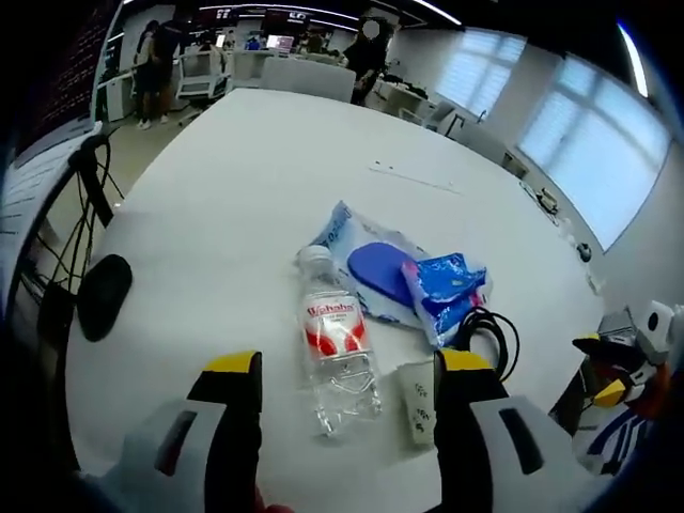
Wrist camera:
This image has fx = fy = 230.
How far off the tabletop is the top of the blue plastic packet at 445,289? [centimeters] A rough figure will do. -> 5 centimeters
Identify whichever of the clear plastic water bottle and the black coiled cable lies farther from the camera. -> the black coiled cable
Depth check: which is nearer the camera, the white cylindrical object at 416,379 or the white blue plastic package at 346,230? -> the white cylindrical object
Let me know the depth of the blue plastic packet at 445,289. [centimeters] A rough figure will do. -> 25 centimeters
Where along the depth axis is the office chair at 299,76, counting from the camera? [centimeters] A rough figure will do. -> 75 centimeters
